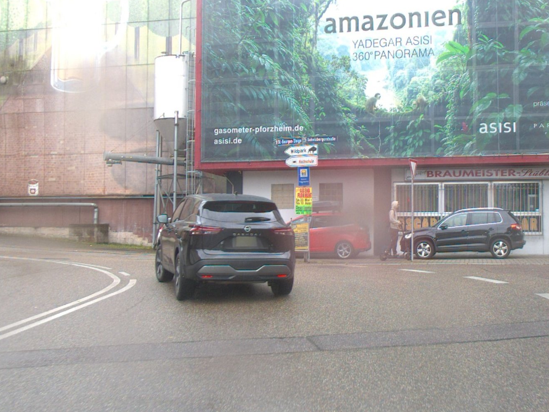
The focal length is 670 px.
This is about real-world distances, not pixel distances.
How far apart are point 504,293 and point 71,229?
30205 mm

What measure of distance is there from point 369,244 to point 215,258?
15.6 meters

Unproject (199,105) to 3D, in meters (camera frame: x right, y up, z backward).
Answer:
(-3.05, 3.87, -27.41)

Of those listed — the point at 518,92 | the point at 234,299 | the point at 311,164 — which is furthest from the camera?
the point at 518,92

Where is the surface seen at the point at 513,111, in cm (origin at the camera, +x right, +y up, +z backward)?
(875, 329, -2387)

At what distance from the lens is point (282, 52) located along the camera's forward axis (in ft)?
86.9

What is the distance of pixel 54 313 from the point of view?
952 centimetres

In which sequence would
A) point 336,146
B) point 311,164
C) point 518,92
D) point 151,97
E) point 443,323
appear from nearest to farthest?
point 443,323 → point 311,164 → point 518,92 → point 336,146 → point 151,97

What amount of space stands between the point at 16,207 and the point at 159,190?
9240 millimetres

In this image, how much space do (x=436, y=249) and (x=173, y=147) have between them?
52.4ft

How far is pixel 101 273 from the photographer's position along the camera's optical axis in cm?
1515

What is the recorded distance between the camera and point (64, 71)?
39.1 m

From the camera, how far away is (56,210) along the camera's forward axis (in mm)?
38629

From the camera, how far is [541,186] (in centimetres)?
2455

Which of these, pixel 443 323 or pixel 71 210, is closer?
pixel 443 323

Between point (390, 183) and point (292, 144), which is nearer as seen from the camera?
point (292, 144)

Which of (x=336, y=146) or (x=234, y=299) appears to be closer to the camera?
(x=234, y=299)

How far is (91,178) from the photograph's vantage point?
38458 millimetres

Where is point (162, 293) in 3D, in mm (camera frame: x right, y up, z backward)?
(-1844, -1375, -11217)

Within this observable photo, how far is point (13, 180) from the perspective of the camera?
3989cm

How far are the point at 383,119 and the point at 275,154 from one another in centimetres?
442

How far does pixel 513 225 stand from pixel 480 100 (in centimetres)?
476

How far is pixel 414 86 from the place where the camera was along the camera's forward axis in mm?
24927
